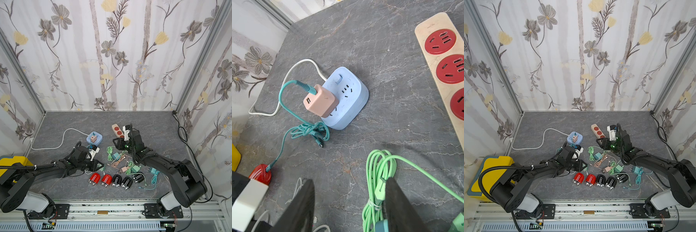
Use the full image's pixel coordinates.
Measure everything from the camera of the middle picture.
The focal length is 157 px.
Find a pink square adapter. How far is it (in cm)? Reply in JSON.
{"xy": [320, 101], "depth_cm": 25.6}
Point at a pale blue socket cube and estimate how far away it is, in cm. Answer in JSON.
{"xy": [350, 99], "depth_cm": 27.0}
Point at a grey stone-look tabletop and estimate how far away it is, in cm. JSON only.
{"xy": [386, 37], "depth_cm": 31.5}
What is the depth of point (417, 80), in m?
0.24
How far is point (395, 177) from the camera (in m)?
0.21
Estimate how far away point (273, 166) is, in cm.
38.3
